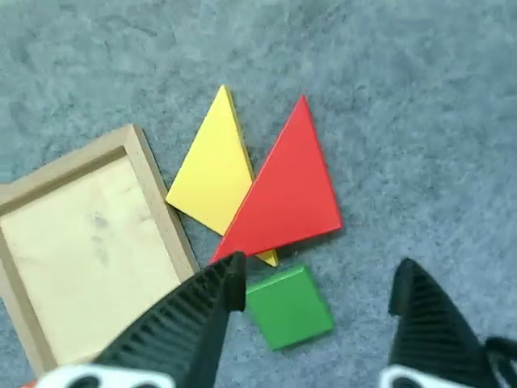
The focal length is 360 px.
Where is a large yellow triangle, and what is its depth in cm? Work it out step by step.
Location: (214, 178)
Endpoints: (191, 144), (252, 175)
Size in pixels = √((252 - 191)² + (175 - 144)²) = 68 px
Real size ≈ 3.6 cm
Depth = focal length · real size / size in pixels = 360 · 3.6 / 68 = 19.1 cm
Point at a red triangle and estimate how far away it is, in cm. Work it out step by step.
Location: (289, 205)
Endpoints: (256, 178), (341, 225)
Size in pixels = √((341 - 256)² + (225 - 178)²) = 97 px
Real size ≈ 4.7 cm
Depth = focal length · real size / size in pixels = 360 · 4.7 / 97 = 17.4 cm
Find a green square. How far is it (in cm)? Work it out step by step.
Location: (287, 309)
Endpoints: (273, 276), (303, 340)
Size in pixels = √((303 - 273)² + (340 - 276)²) = 71 px
Real size ≈ 3.5 cm
Depth = focal length · real size / size in pixels = 360 · 3.5 / 71 = 17.7 cm
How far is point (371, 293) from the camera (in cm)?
18.0
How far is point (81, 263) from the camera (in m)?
0.211
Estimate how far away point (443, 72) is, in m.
0.168
